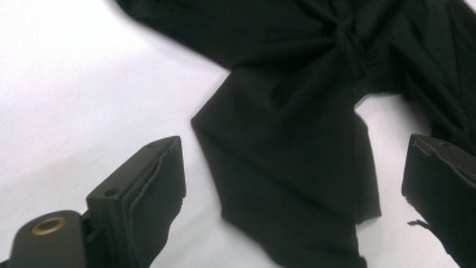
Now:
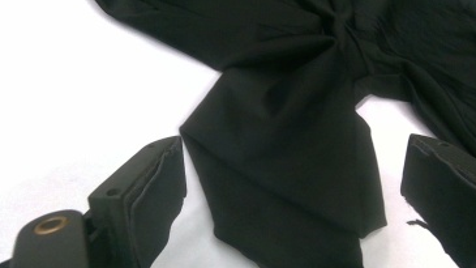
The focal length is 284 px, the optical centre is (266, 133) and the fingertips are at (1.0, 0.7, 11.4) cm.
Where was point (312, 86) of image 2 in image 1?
[314, 86]
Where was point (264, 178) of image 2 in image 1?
[268, 167]
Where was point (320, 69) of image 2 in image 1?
[322, 71]
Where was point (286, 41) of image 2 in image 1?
[291, 44]
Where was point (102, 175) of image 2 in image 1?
[119, 159]
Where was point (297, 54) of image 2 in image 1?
[302, 56]
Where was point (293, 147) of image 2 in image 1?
[296, 141]
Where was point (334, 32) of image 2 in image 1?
[336, 36]
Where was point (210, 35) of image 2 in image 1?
[221, 37]
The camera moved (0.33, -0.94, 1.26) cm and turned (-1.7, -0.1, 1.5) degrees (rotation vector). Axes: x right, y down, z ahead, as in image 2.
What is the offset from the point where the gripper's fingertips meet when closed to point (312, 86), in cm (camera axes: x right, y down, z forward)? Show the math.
Same point in image 1: (314, 86)
Lens distortion: small
With the camera's turn undone = (314, 86) rotated by (1.7, 0.1, -1.5) degrees = (313, 76)
Disparity in y = 76 − 86 = -10 px
Pixels from centre = 76 − 133 = -57 px
Depth = (focal length × move down − pixels from centre × move ahead) / disparity = (284 × (-0.94) − (-57) × 1.26) / (-10) = (-266.96 − (-71.82)) / (-10) = -195.14 / (-10) = 19.5 cm
Right of the camera = (x − centre x) × depth / focal length = (312 − 266) × 19.5 / 284 = 3.2 cm
Down from the camera = (y − centre y) × depth / focal length = (86 − 133) × 19.5 / 284 = -3.2 cm
From the fingertips = (right, down, depth) − fingertips = (3.2, -3.2, 19.5) − (1.0, 0.7, 11.4) = (2.2, -3.9, 8.1) cm
Between the fingers? no
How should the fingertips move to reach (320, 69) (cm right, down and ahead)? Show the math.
Same point in image 1: (322, 71)
Lens distortion: small
With the camera's turn undone = (322, 71) rotated by (1.7, 0.1, -1.5) degrees = (321, 61)
Disparity in y = 61 − 69 = -8 px, too small to triangulate
Estimated depth ≈ 19.9 cm
Right of the camera = (x − centre x) × depth / focal length = (320 − 266) × 19.9 / 284 = 3.8 cm
Down from the camera = (y − centre y) × depth / focal length = (69 − 133) × 19.9 / 284 = -4.5 cm
From the fingertips = (right, down, depth) − fingertips = (3.8, -4.5, 19.9) − (1.0, 0.7, 11.4) = (2.8, -5.2, 8.5) cm
Between the fingers? no
